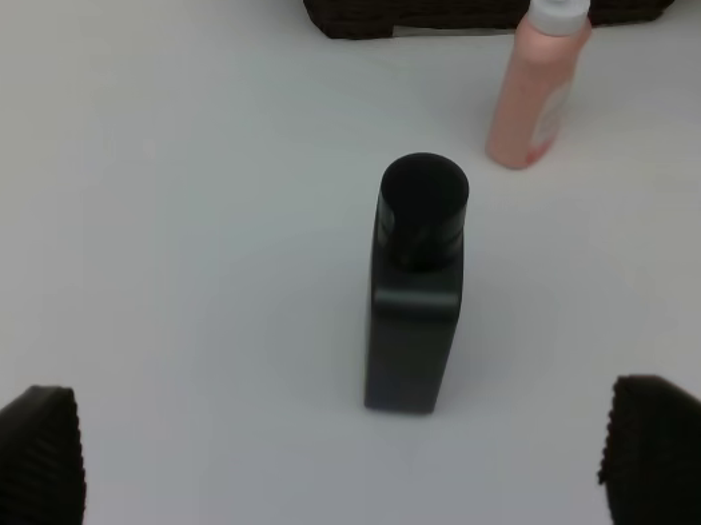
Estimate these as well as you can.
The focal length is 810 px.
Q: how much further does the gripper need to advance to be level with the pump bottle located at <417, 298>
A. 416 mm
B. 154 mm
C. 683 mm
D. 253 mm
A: B.
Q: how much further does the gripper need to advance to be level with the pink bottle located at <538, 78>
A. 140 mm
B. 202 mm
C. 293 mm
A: C.
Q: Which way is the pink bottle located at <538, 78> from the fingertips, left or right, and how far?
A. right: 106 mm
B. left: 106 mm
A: A.
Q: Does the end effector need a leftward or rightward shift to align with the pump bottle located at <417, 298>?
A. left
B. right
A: B.
